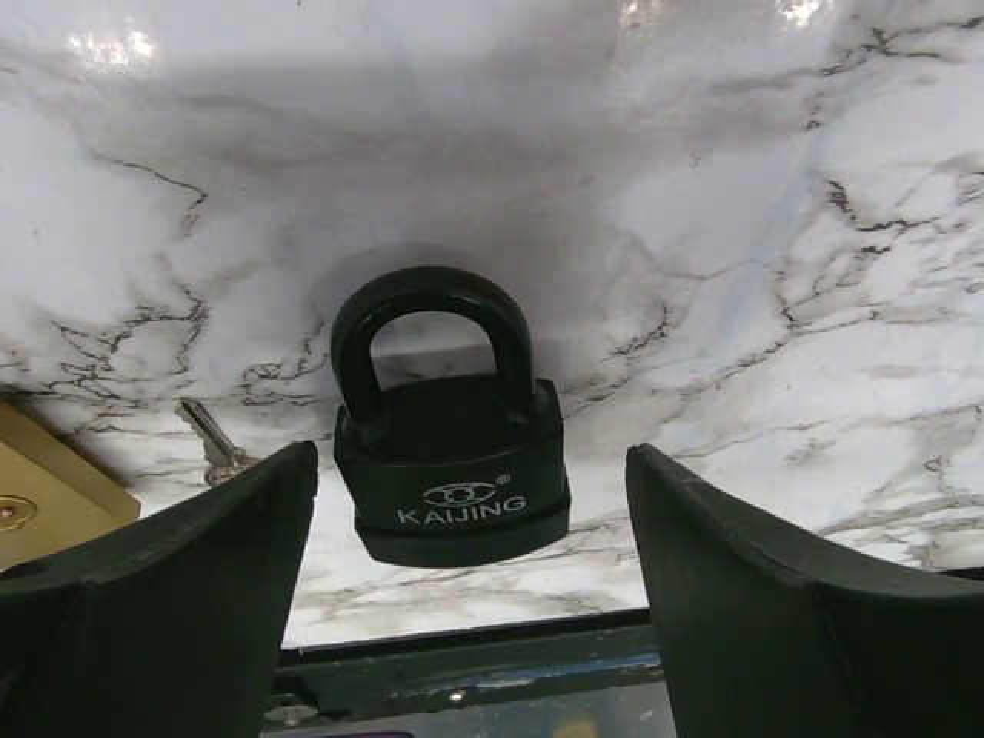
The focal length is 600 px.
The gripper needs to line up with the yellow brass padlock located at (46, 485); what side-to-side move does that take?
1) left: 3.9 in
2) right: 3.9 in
1
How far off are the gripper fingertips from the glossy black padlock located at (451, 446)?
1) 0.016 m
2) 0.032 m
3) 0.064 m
1
